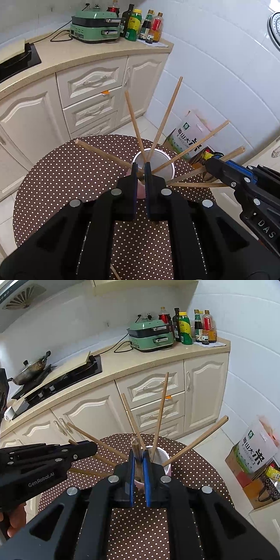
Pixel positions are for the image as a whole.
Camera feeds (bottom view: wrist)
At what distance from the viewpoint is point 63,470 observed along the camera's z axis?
0.091m

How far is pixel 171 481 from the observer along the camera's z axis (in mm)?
80

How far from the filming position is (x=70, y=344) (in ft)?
2.860

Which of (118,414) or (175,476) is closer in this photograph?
(175,476)

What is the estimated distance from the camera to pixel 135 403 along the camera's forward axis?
0.765 m

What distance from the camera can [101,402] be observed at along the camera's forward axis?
695 millimetres

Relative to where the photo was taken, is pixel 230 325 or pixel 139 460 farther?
pixel 230 325

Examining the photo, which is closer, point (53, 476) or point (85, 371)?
point (53, 476)

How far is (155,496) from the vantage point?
2.76 inches

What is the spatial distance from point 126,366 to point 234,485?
3.657 ft

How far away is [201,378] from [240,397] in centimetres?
34.6

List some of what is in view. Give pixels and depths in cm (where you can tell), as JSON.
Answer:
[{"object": "chopstick", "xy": [136, 449], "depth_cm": 11.2}, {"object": "pink cup", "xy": [164, 460]}]

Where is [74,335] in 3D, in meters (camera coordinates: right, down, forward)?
(-0.530, -0.700, 0.830)

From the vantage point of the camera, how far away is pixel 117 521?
0.783 ft

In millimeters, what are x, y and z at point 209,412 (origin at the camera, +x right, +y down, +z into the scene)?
(601, -67, 1042)

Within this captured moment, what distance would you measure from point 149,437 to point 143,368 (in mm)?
387

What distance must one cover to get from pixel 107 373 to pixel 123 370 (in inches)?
3.27

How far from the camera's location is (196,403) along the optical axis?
0.918m
